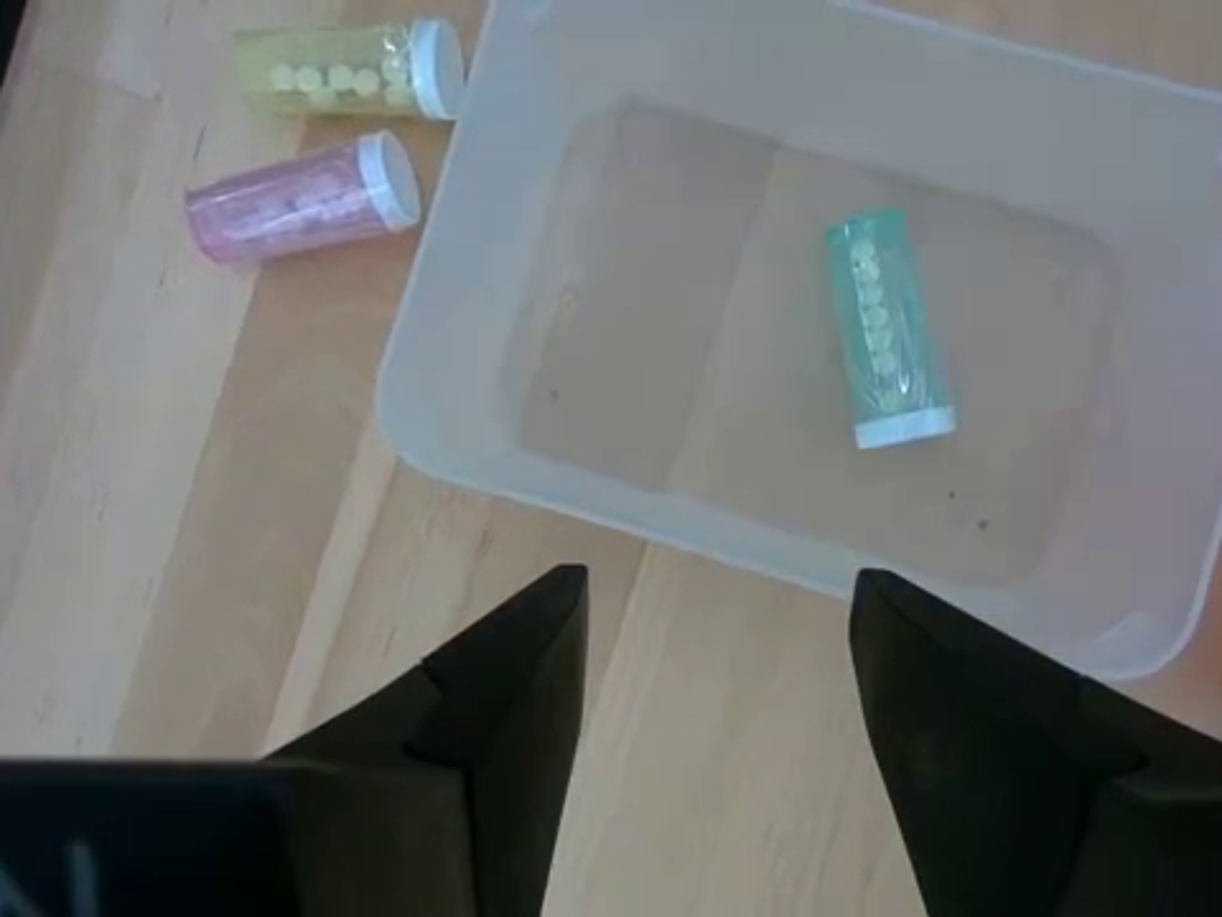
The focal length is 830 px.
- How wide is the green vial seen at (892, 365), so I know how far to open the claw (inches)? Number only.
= 0.9
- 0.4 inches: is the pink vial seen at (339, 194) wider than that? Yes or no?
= Yes
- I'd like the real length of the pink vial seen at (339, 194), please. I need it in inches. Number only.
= 2.6
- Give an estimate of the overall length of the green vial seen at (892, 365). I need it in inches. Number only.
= 2.5
